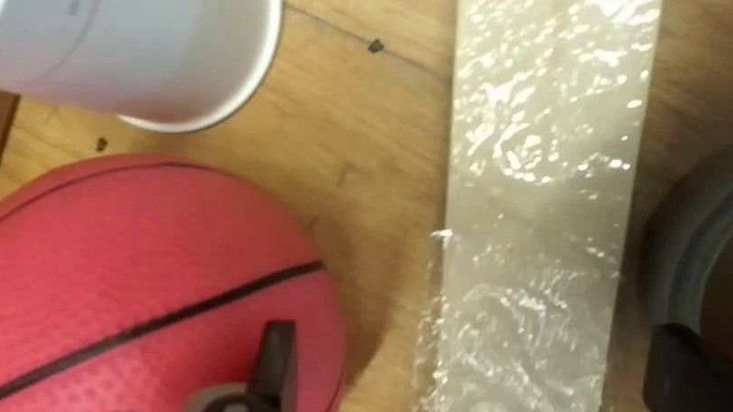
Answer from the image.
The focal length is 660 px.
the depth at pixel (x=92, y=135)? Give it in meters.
about 0.255m
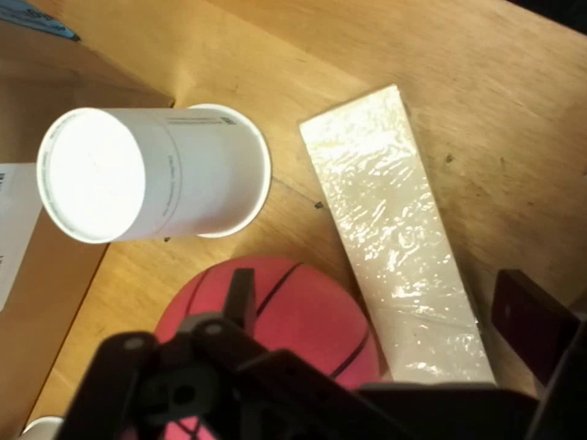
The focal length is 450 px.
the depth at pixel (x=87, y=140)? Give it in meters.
about 0.194m
